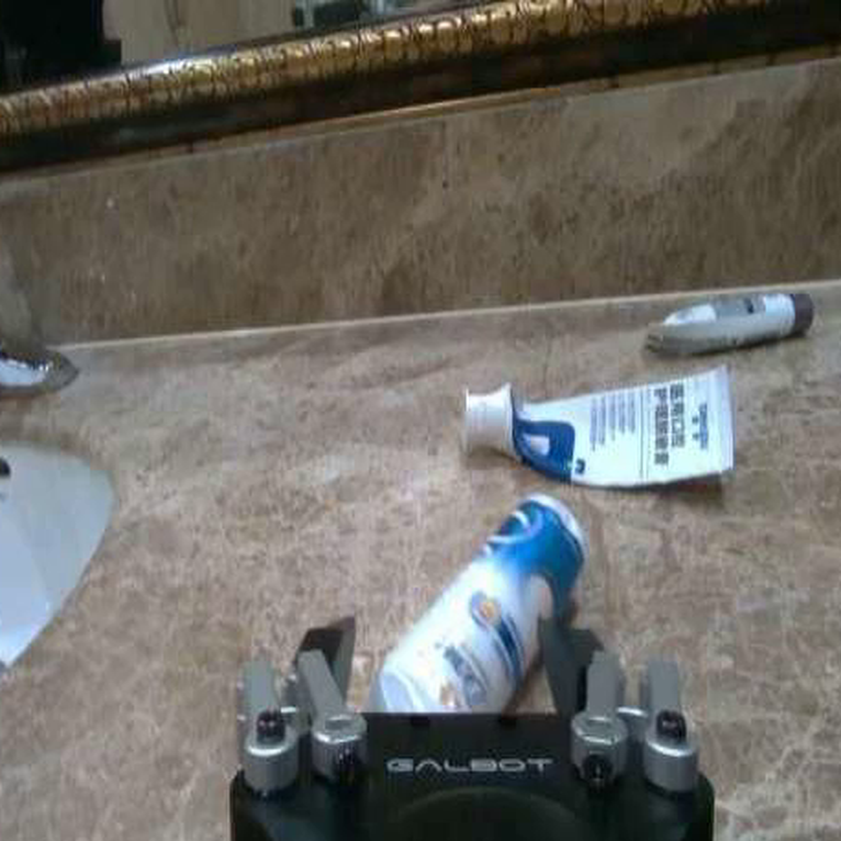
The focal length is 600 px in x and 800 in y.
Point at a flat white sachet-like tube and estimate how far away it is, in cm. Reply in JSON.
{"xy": [606, 432], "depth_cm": 34.1}
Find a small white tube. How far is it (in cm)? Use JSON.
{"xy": [731, 325], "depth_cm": 39.9}
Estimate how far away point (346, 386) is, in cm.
45.6
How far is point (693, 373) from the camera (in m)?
0.398
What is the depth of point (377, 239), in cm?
51.0
